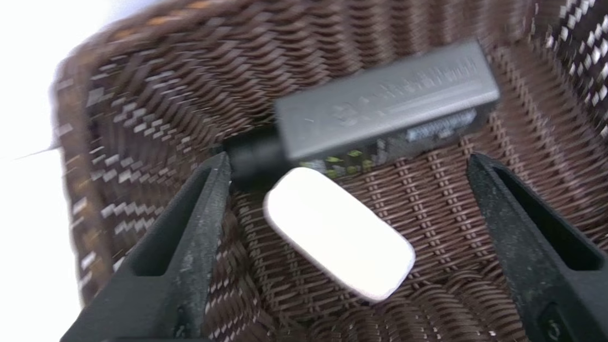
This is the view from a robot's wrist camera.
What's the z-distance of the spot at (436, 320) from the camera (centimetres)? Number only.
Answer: 17.5
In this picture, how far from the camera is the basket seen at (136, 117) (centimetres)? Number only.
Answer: 18.0
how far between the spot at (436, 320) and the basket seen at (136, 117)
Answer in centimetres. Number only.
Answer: 18.2
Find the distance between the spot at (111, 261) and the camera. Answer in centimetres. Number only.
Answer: 14.3
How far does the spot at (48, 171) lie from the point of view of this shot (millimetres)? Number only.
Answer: 280
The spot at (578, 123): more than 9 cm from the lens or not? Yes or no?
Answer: Yes.
